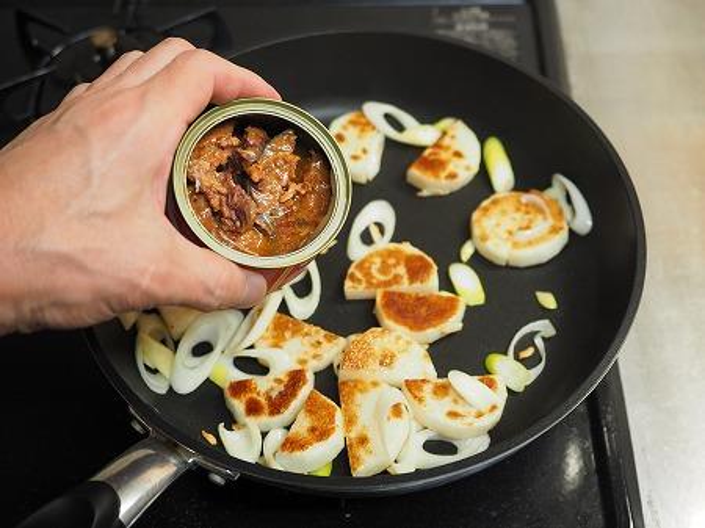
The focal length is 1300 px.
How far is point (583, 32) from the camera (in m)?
0.799
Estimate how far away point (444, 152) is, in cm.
69.3
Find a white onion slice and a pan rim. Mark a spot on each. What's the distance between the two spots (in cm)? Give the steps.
White onion slice: at (433, 459), depth ≈ 58.8 cm
Pan rim: at (461, 464), depth ≈ 54.0 cm
Offset across the image ≈ 1.0 cm
Depth offset = 58.8 − 54.0 = 4.8 cm
Straight-line distance = √(offset across the image² + depth offset²) = √(1.0² + 4.8²) = 4.9 cm
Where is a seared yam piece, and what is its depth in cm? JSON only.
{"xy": [453, 406], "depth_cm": 59.7}
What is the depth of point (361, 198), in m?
0.690
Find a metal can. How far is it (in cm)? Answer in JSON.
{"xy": [276, 118], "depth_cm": 56.7}
